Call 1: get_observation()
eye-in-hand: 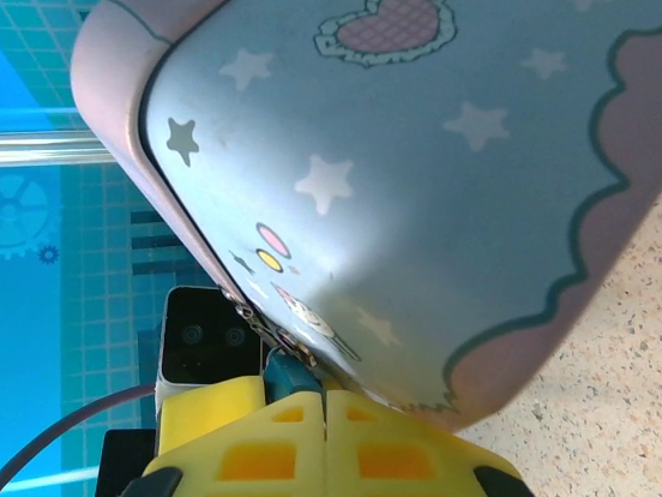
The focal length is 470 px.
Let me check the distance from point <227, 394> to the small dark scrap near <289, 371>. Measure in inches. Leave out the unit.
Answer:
0.7
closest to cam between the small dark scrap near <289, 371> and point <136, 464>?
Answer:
small dark scrap near <289, 371>
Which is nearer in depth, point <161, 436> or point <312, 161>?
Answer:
point <312, 161>
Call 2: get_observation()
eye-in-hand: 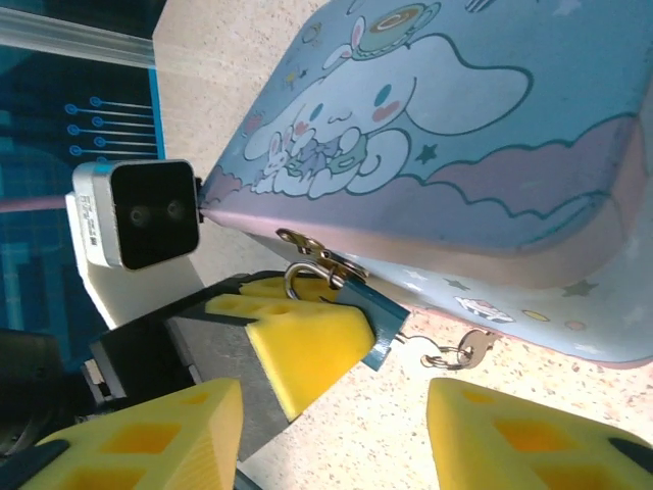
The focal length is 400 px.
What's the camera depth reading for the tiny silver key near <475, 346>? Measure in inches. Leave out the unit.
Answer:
8.8
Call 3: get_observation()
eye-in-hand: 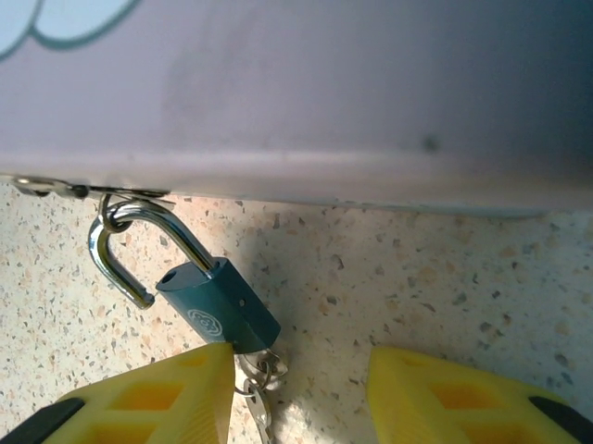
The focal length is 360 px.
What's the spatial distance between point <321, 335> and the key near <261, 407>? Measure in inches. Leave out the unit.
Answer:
1.2
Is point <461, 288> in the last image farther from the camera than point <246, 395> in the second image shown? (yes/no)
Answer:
No
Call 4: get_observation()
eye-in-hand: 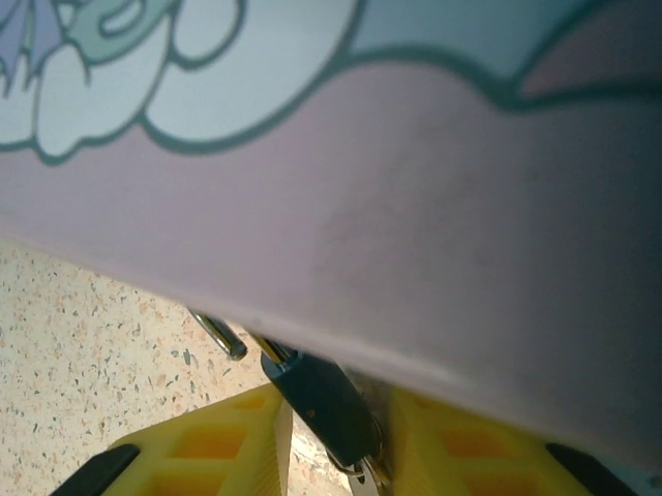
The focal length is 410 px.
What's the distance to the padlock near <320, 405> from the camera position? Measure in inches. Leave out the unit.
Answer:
3.2
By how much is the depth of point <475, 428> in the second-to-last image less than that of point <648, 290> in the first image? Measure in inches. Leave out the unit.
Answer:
4.8
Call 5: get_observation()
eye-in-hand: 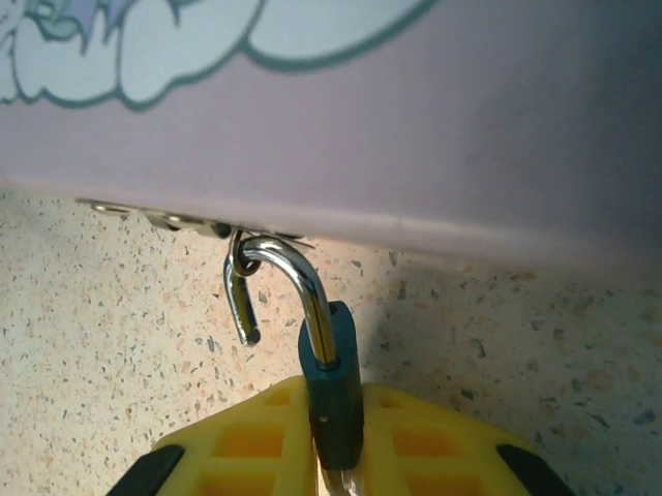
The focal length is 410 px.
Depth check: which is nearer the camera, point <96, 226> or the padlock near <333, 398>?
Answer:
padlock near <333, 398>
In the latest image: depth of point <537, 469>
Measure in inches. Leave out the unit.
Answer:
2.2
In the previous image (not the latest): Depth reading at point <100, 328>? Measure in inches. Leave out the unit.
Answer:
6.1
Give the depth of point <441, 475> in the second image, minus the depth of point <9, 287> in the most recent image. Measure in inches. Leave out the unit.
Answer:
-5.1
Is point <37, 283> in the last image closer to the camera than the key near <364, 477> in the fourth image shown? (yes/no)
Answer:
No
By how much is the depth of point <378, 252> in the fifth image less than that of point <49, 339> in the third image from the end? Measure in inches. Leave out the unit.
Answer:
1.8
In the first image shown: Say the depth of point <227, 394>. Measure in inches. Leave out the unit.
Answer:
4.5
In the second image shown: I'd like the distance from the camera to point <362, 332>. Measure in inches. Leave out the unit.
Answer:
5.2
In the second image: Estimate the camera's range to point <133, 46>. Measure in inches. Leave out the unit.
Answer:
28.8
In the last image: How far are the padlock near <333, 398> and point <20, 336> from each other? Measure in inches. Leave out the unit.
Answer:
8.0
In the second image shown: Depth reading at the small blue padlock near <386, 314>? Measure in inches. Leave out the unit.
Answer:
5.1
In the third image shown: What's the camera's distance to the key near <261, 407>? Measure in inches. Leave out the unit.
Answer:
4.2
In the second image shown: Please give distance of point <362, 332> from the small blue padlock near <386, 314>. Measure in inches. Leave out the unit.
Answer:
0.4
